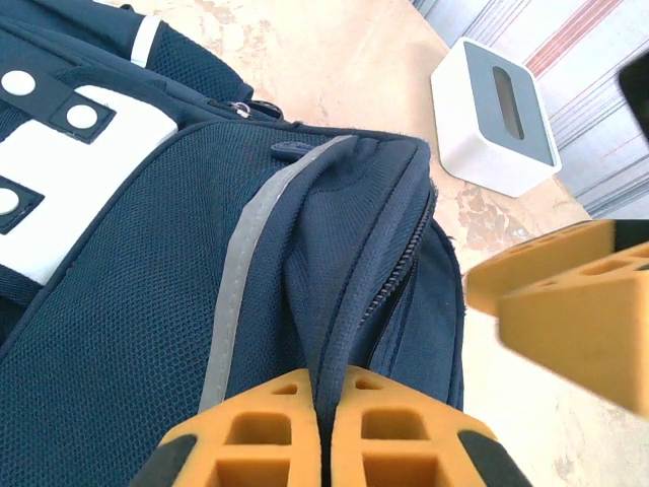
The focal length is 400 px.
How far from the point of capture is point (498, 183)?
460 millimetres

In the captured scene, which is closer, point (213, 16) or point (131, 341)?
point (131, 341)

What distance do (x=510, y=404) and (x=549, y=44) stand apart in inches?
19.05

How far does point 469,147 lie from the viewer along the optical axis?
422mm

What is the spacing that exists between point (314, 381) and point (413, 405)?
0.060 ft

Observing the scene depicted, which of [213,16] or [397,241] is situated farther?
[213,16]

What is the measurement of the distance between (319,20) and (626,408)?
509 millimetres

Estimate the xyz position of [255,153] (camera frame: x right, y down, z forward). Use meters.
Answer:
(-0.030, -0.040, 0.181)

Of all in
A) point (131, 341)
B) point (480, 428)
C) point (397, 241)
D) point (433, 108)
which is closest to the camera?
point (480, 428)

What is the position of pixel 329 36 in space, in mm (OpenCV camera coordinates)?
(11, -250, 481)

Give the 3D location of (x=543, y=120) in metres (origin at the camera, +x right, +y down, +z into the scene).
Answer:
(0.270, -0.146, 0.475)

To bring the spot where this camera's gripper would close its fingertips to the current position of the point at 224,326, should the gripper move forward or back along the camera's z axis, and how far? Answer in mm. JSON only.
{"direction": "forward", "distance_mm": 24}

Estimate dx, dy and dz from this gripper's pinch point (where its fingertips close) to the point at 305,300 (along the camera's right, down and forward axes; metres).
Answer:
(-0.004, -0.019, 0.005)

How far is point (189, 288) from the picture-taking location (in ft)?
0.476

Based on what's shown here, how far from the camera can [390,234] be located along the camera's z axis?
3.67 inches

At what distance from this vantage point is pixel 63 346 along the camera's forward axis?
14.2 centimetres

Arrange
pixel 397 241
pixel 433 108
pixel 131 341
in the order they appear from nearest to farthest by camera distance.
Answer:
pixel 397 241
pixel 131 341
pixel 433 108

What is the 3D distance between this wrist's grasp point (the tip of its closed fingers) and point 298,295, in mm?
23

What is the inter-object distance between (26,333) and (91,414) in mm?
44

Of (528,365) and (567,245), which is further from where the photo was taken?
(528,365)

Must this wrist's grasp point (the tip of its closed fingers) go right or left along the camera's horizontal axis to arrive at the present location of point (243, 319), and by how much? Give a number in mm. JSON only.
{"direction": "left", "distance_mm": 23}

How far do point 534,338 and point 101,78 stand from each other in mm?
244

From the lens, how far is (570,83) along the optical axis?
54.2 centimetres

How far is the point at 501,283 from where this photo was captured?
6.43 inches

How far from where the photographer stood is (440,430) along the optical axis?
2.48 inches

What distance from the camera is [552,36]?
536mm

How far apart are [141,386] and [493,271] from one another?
0.461ft
